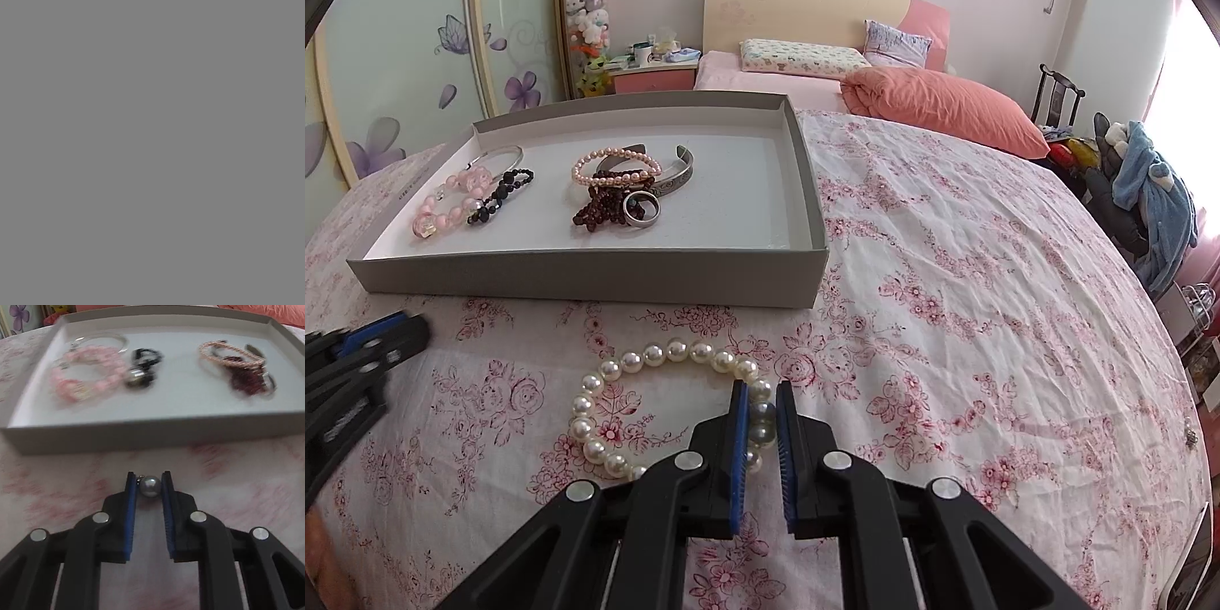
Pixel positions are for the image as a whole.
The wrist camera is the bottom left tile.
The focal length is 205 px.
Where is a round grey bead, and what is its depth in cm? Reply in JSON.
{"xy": [149, 487], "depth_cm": 11.7}
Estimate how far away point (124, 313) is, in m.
0.249
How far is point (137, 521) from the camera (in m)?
0.113
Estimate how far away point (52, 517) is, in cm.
11.2
